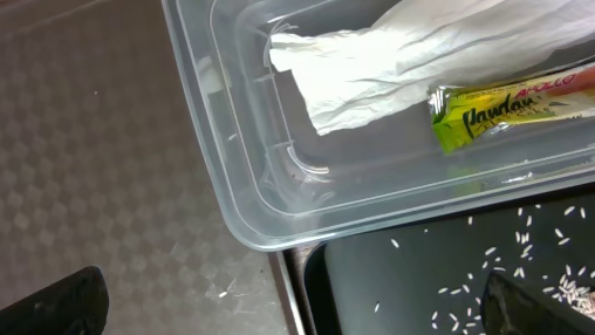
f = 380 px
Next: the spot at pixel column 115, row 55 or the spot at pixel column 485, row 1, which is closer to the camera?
the spot at pixel column 485, row 1
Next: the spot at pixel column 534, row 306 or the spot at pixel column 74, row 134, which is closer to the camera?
the spot at pixel column 534, row 306
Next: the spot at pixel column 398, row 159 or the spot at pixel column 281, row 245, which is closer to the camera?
the spot at pixel column 281, row 245
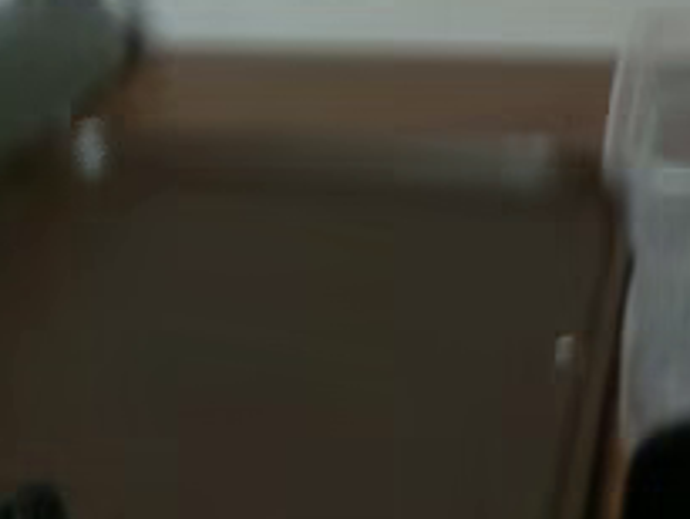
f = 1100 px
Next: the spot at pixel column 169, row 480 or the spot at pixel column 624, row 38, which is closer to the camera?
the spot at pixel column 169, row 480
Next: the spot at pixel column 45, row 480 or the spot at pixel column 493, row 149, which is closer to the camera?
the spot at pixel column 45, row 480
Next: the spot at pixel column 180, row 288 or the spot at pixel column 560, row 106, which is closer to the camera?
the spot at pixel column 180, row 288
